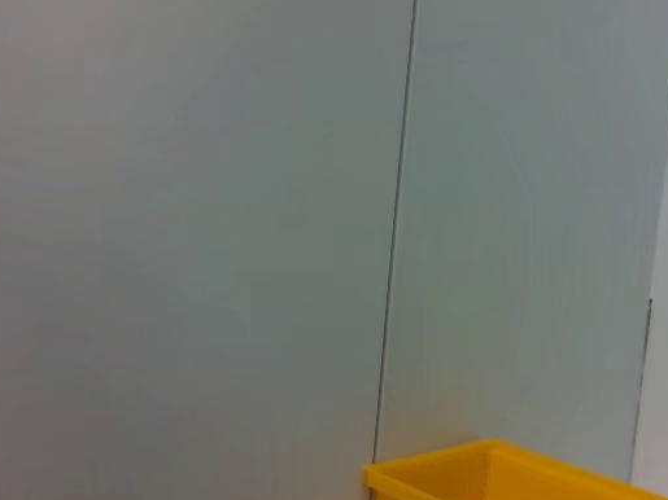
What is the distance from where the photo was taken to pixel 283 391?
1.474ft

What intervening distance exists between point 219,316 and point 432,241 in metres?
0.178

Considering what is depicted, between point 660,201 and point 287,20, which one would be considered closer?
point 287,20

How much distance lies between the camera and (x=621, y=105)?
2.284 ft

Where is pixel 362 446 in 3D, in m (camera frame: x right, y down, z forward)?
(0.018, 0.126, 0.503)

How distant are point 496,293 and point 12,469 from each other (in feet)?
1.202

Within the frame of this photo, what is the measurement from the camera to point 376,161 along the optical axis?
1.587 ft

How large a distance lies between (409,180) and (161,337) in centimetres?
19.9

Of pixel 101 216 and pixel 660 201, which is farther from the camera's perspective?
pixel 660 201

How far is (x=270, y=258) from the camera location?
43.2cm

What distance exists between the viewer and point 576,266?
67.3cm

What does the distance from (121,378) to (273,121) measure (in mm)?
155

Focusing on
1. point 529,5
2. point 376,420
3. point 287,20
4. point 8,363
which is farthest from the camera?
point 529,5

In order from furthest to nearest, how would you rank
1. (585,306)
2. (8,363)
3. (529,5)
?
1. (585,306)
2. (529,5)
3. (8,363)

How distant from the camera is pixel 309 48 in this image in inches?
17.13

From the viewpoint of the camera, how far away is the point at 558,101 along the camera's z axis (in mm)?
623

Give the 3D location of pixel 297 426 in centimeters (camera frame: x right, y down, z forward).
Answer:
(-2.1, 10.4, 46.1)

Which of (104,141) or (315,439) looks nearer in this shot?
(104,141)

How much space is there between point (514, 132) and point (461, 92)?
0.071m

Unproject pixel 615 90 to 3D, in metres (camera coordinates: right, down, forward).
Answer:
(0.239, -0.136, 0.684)

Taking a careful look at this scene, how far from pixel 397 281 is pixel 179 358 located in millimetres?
167

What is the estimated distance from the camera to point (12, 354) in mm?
338

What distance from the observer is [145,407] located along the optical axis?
387 millimetres
